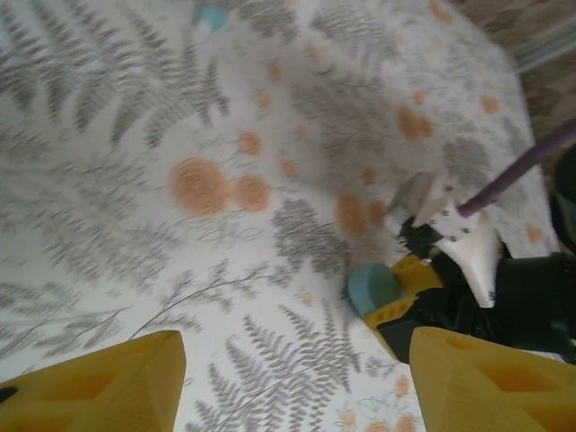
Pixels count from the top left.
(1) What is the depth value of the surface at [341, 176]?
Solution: ~32.6cm
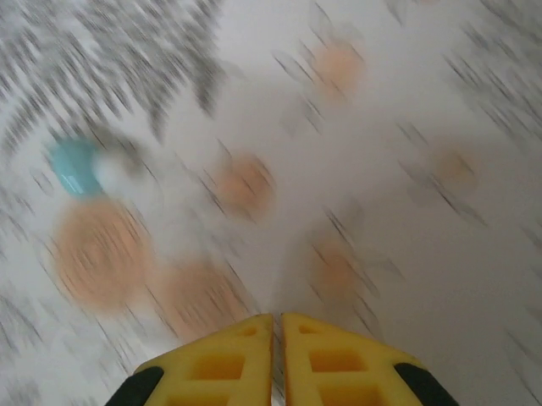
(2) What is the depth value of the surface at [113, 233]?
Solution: ~11.2cm
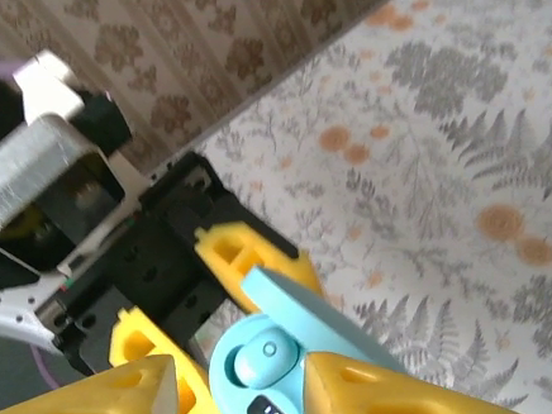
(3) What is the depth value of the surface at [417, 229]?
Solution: ~52.2cm
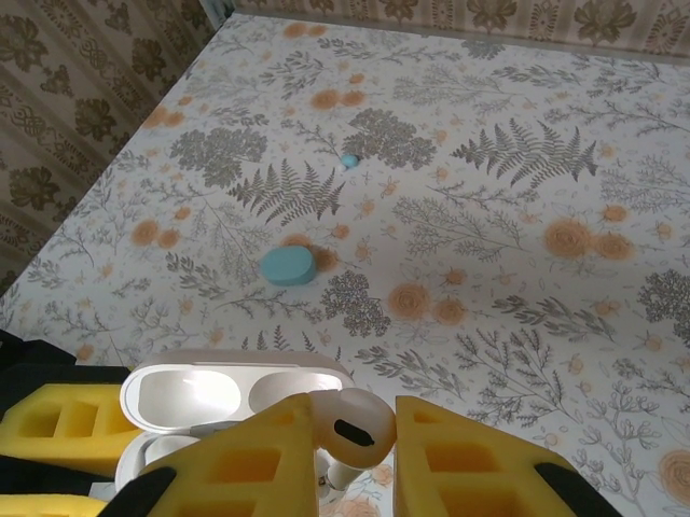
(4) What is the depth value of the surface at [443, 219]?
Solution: ~46.7cm
